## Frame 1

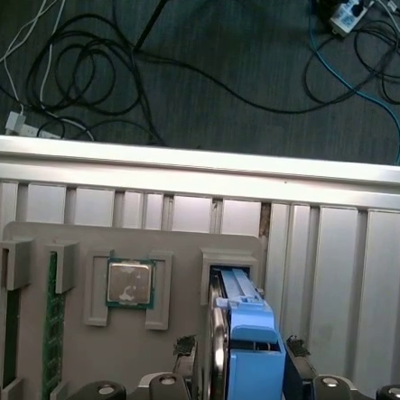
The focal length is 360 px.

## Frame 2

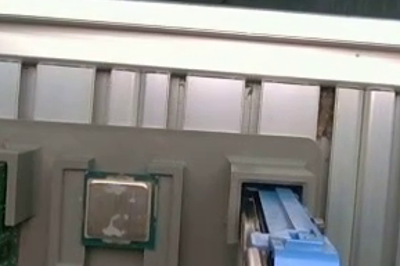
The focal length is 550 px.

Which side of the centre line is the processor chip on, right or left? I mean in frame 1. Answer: left
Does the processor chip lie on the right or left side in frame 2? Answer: left
